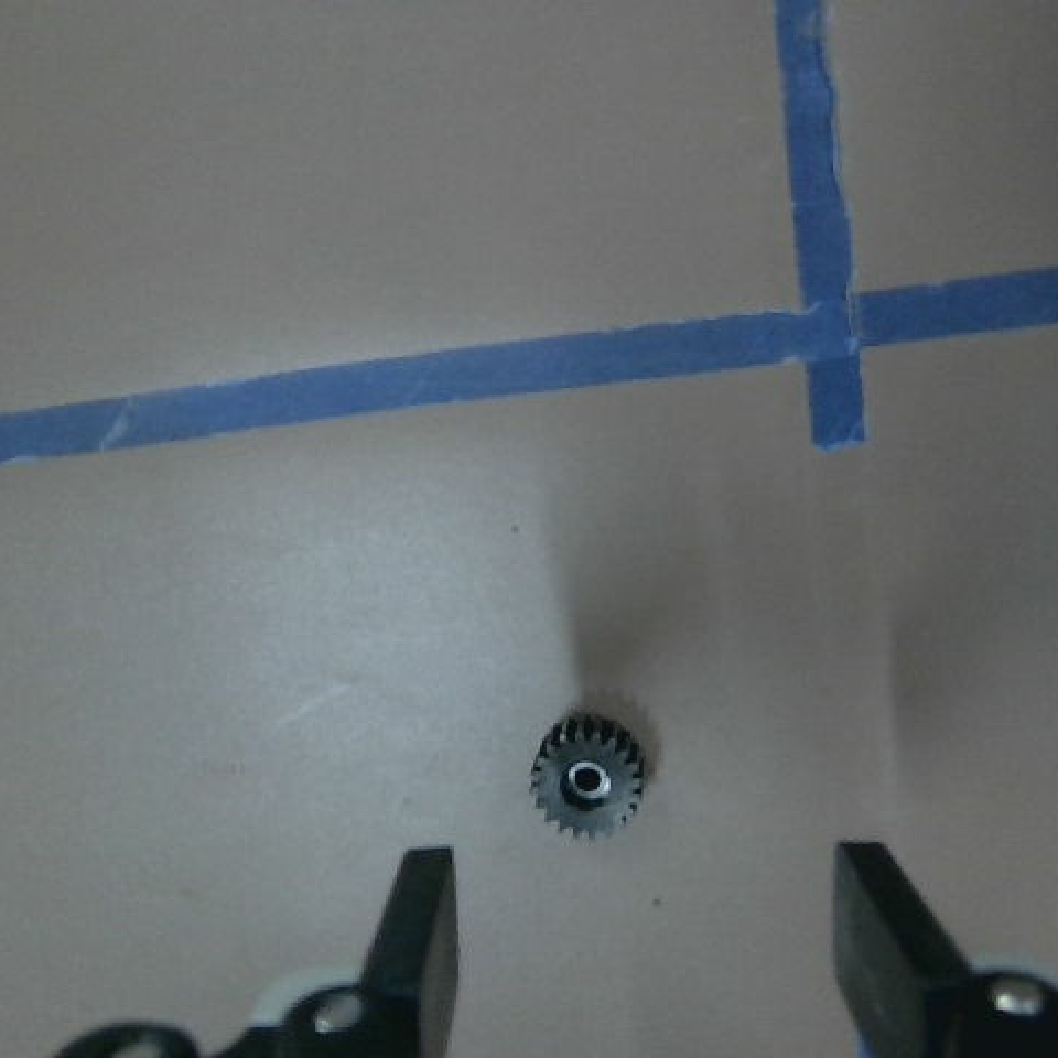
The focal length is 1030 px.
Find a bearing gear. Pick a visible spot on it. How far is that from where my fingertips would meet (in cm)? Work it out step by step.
Where the fingertips would meet: at (641, 898), depth ≈ 16.0 cm
Bearing gear: at (589, 765), depth ≈ 19.7 cm
Ahead = object depth - fingertip depth = 19.7 - 16.0 = 3.7 cm
Right of the fingertips ≈ -0.7 cm
Down from the fingertips ≈ -1.2 cm
Total distance = √(ahead² + right² + down²) = √(3.7² + (-0.7)² + (-1.2)²) = 4.0 cm
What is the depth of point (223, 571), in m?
0.207
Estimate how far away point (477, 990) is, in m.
0.215
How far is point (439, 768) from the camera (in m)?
0.209
